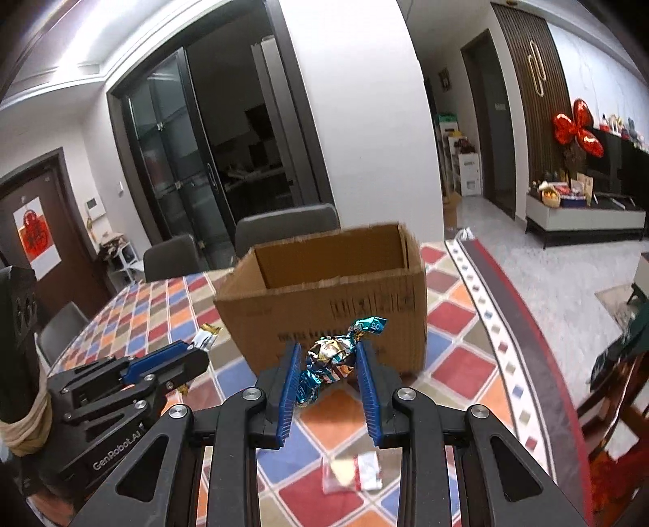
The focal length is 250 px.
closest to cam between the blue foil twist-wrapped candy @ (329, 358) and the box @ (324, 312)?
the blue foil twist-wrapped candy
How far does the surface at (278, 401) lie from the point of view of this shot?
7 centimetres
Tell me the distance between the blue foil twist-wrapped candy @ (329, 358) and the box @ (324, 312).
13 centimetres
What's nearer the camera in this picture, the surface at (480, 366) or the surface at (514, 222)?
the surface at (480, 366)
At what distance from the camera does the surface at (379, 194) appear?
125 centimetres
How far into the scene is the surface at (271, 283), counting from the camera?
40 centimetres
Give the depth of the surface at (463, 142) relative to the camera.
268 centimetres
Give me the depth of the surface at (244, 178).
315 centimetres
